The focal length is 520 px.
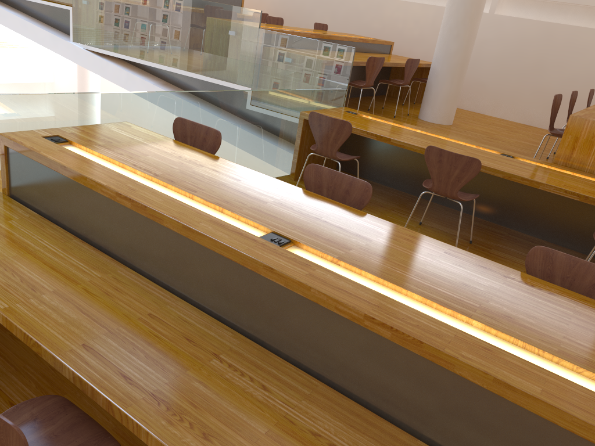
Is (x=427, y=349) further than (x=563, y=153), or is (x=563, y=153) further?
(x=563, y=153)

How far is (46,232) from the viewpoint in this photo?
7.66 feet

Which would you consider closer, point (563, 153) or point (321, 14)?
point (563, 153)

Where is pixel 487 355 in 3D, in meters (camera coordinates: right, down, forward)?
(0.52, 0.37, 1.43)

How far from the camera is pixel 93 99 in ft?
9.70

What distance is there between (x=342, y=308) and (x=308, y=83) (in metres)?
3.87

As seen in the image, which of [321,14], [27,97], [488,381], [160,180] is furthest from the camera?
[321,14]

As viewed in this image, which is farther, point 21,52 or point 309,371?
point 21,52

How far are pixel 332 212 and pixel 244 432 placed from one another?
1072 millimetres

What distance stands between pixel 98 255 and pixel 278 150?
7.99 ft

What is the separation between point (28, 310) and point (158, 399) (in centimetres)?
64

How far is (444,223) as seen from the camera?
4147 mm

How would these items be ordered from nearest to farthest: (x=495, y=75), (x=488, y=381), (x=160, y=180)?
(x=488, y=381) → (x=160, y=180) → (x=495, y=75)

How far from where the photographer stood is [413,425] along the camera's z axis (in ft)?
5.05

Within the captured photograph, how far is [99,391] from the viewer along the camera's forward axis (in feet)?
4.92

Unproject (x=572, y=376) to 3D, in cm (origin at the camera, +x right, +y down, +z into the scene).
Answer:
(76, 43, 143)

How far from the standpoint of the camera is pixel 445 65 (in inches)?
238

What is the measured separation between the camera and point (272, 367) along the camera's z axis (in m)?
1.72

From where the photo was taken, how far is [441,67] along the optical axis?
6.07 metres

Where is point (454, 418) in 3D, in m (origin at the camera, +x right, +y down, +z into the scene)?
(0.44, 0.55, 1.45)

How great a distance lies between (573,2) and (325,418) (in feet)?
23.7

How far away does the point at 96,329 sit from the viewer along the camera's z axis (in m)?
1.75

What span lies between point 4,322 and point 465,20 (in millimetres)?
5651
